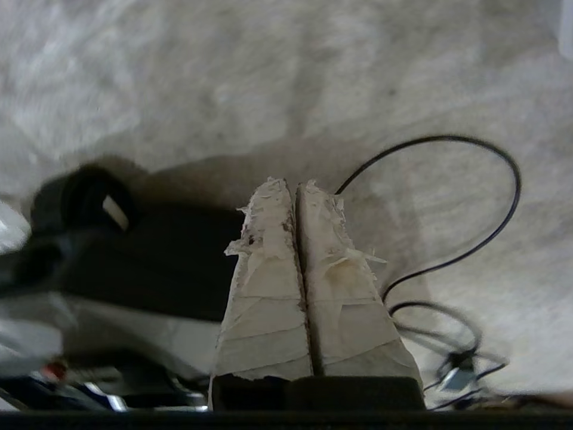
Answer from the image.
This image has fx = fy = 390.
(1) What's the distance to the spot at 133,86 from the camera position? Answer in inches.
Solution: 18 in
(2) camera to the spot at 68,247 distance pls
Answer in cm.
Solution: 36 cm
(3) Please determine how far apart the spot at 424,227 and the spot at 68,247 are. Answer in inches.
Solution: 18 in
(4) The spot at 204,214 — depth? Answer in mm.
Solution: 525 mm
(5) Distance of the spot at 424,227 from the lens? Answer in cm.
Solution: 57 cm
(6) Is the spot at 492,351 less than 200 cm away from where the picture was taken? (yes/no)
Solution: yes
